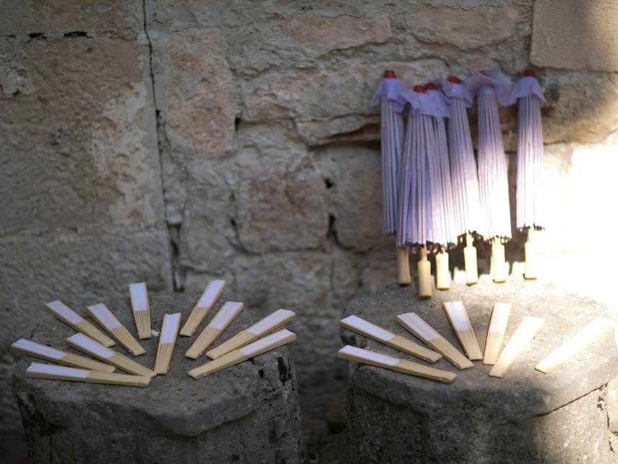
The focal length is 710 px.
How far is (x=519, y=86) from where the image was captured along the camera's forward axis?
6.61 feet

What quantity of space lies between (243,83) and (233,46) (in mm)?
108

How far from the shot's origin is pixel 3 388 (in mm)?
2262

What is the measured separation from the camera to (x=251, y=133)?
7.00 feet

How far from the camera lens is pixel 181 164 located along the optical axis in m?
2.14

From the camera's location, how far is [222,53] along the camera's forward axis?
2064mm

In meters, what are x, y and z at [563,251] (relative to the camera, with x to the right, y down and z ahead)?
(0.77, 0.06, 2.16)

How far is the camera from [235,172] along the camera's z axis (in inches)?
84.4

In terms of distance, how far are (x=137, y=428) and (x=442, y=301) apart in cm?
86

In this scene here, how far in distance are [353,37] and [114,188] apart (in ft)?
2.73

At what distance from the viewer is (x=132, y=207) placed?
2.15m

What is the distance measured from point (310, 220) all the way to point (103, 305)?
654mm

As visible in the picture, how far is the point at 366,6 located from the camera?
6.67 ft

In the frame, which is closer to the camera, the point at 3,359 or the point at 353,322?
the point at 353,322

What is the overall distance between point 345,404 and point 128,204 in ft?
2.97

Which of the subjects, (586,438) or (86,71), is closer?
(586,438)

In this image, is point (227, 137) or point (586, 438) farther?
point (227, 137)

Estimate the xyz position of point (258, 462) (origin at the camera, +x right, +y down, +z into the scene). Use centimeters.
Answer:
(-12, 52, 162)

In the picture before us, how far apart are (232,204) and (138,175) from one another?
0.29 m

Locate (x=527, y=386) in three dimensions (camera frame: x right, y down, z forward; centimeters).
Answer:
(46, 33, 151)

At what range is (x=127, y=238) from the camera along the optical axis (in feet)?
7.11
